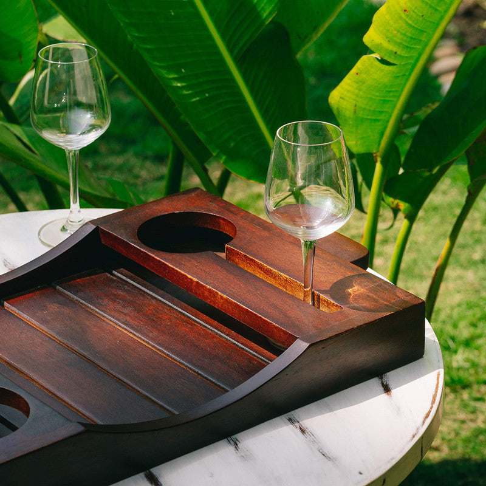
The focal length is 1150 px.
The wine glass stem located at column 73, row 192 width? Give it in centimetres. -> 1.0 cm
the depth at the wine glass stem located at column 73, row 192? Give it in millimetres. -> 1194 mm
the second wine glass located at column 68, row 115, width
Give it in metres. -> 0.079 m
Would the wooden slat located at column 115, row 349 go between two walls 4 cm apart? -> No
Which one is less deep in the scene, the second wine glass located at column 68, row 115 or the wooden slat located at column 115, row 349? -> The wooden slat
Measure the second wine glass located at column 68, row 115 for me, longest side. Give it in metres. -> 0.193 m
